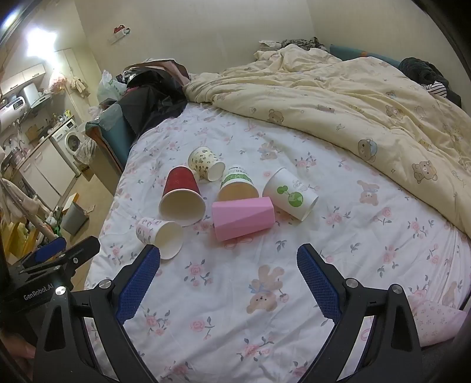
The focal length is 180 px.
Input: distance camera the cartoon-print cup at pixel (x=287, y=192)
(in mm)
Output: 285 mm
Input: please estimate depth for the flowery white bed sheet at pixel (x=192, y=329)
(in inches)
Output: 8.2 in
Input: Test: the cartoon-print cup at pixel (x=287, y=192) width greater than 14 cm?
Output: No
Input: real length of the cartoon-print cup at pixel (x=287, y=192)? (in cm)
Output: 8.6 cm
